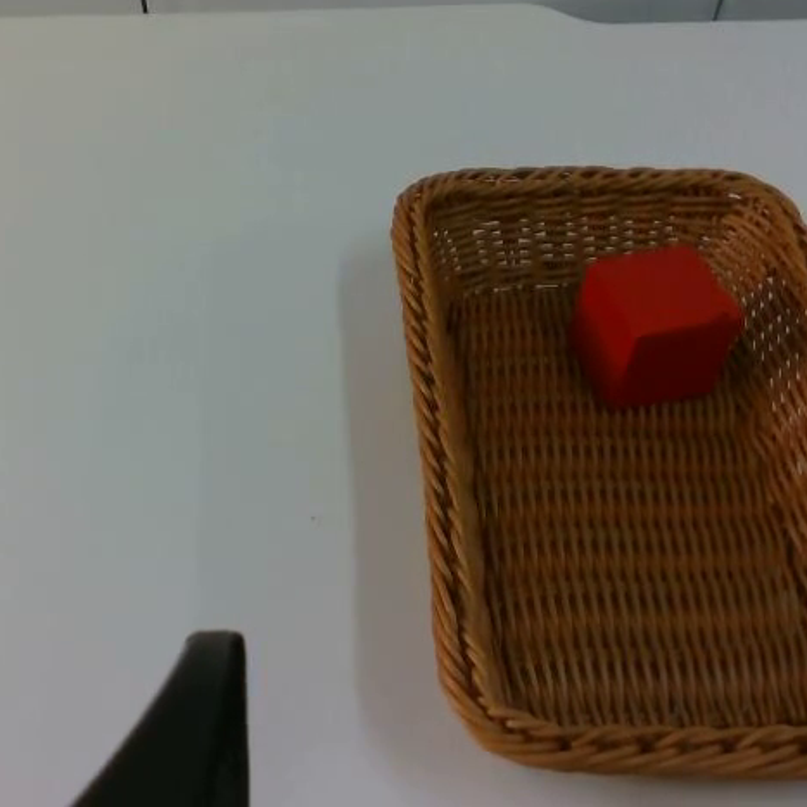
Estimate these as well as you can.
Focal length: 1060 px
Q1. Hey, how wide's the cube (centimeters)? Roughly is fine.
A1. 7

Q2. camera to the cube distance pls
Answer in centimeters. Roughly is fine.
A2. 45

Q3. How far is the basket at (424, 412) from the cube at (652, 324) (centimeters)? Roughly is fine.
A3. 11

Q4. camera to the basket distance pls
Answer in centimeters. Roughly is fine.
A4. 43

